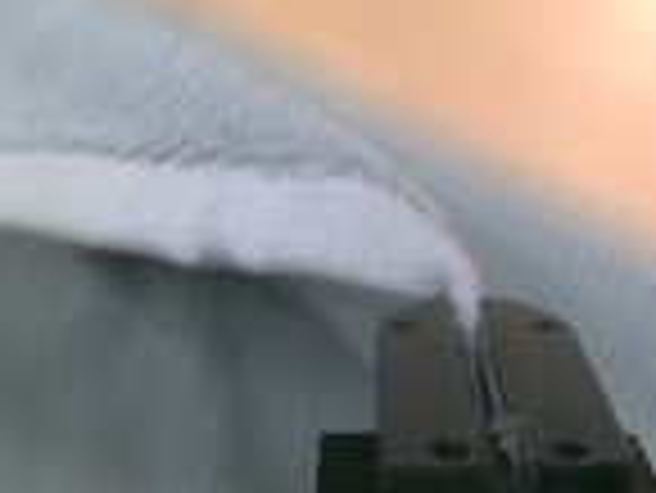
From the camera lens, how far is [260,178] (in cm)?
17.0

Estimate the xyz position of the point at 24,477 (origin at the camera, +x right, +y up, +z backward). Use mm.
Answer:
(-56, -43, -181)

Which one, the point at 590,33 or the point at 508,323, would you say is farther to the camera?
the point at 590,33

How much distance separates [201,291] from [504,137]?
0.295 ft

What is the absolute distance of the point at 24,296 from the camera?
199mm

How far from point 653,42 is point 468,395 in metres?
0.191

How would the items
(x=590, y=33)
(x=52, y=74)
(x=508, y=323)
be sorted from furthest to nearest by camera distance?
(x=590, y=33), (x=52, y=74), (x=508, y=323)

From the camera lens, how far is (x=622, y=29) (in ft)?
0.854

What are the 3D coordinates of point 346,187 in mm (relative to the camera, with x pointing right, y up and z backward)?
(3, 9, -162)

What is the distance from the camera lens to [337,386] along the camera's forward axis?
0.174 metres

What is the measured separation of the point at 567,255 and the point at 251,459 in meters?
0.066

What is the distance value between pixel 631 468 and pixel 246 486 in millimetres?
105

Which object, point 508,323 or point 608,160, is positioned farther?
point 608,160

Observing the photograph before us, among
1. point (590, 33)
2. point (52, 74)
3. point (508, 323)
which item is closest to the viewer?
point (508, 323)

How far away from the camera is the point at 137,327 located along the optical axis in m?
0.190

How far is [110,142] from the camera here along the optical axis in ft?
0.616

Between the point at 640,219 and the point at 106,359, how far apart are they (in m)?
0.117

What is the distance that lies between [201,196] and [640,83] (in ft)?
0.419

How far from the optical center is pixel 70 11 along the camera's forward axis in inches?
7.91

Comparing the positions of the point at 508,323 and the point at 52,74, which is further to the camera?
the point at 52,74

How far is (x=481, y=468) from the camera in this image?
77 millimetres

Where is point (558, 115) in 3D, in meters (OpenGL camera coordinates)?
(0.057, 0.032, -0.241)

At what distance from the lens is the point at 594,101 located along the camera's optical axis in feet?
0.798
